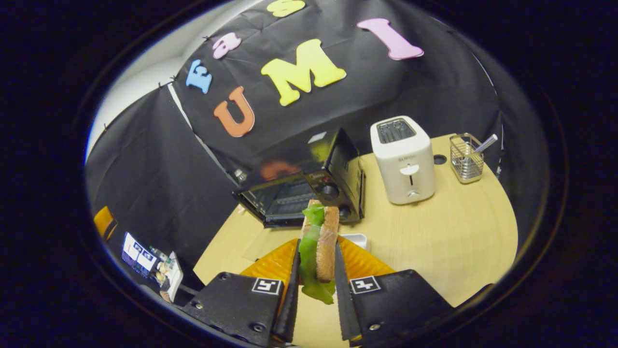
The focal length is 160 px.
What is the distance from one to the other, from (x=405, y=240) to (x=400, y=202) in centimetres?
10.4

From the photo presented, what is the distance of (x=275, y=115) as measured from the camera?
2.156 ft

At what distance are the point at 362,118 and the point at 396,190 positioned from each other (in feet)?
1.216

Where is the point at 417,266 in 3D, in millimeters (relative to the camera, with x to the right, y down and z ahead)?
(184, 174, 175)

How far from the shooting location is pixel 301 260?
0.108 meters

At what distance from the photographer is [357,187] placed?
0.338 m

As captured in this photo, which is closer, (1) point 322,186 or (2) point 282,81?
(1) point 322,186

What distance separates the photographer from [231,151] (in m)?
0.868

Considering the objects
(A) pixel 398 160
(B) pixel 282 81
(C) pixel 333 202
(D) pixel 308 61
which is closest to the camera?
(A) pixel 398 160

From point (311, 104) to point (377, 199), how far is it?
48.1 centimetres

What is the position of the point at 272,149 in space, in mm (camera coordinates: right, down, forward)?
(-195, -163, 763)

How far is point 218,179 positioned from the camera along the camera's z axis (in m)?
0.903

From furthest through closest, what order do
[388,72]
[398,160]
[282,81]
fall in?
1. [282,81]
2. [388,72]
3. [398,160]

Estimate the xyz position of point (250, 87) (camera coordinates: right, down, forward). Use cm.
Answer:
(-30.3, -51.0, 61.2)

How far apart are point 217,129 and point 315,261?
1.003 metres

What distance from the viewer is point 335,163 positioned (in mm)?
270

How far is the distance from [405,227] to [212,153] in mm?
1105

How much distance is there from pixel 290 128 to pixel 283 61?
1.217ft

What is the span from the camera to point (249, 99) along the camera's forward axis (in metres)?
0.649

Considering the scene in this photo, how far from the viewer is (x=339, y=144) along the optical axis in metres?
0.321

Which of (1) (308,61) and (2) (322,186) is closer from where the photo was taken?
(2) (322,186)

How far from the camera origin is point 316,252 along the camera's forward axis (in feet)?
0.372

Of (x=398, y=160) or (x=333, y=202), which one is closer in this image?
(x=398, y=160)
